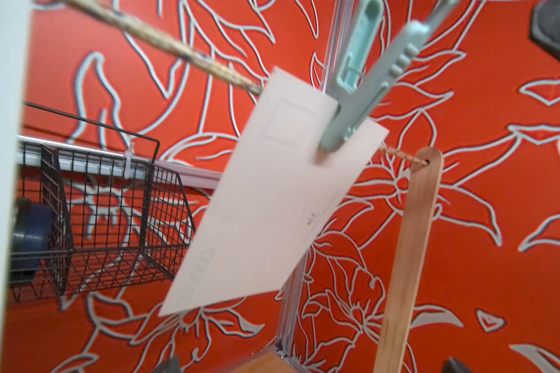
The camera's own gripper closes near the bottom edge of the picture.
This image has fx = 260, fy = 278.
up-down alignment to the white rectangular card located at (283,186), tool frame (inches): up: 1.7
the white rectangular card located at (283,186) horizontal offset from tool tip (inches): left: 0.6
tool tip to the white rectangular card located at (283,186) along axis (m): 0.066
